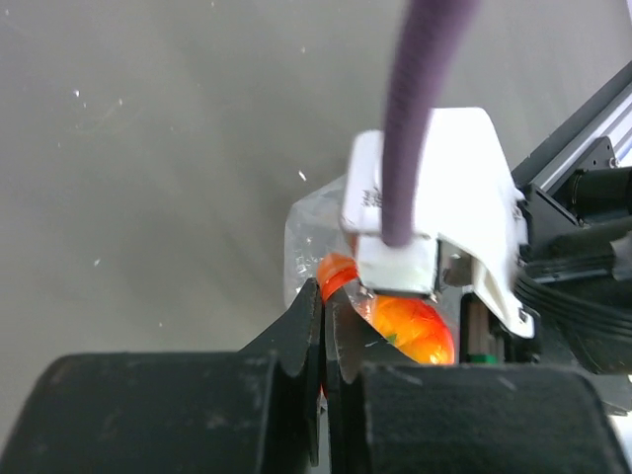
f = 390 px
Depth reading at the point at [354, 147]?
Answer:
~4.9 inches
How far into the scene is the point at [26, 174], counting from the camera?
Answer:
~7.8 inches
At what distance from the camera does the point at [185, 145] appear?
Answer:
~9.4 inches
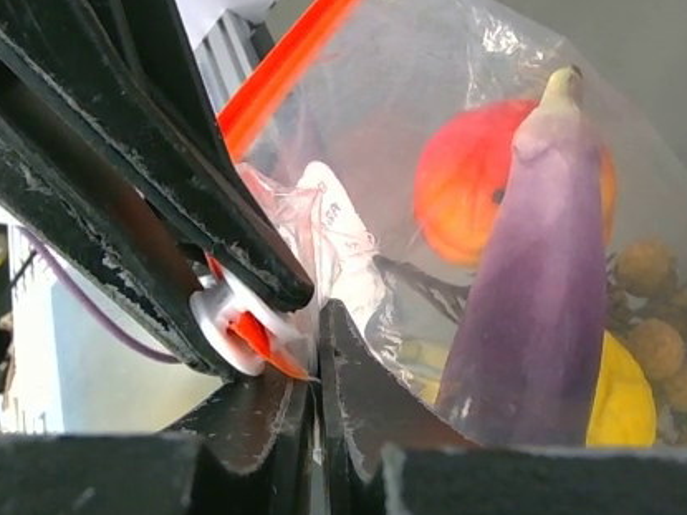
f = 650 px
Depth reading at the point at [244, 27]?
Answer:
~27.5 inches
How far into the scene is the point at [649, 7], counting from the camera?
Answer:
~14.6 inches
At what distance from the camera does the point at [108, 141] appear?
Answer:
~3.3 inches
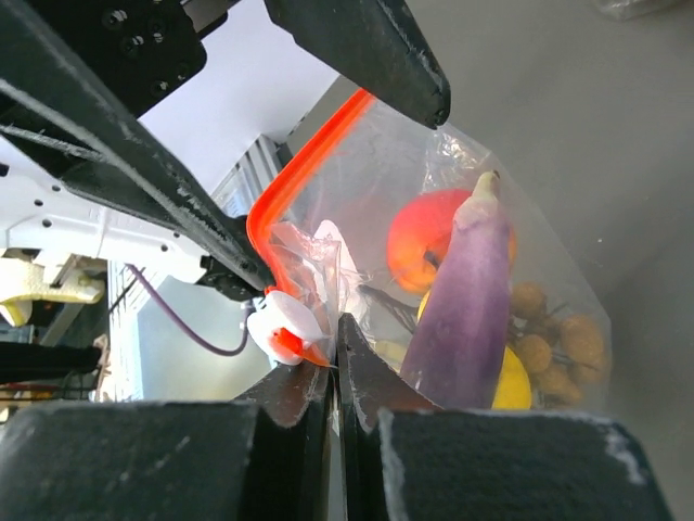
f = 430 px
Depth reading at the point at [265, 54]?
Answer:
~25.8 inches
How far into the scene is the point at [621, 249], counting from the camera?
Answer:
~13.1 inches
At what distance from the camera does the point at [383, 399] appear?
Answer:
~3.1 inches
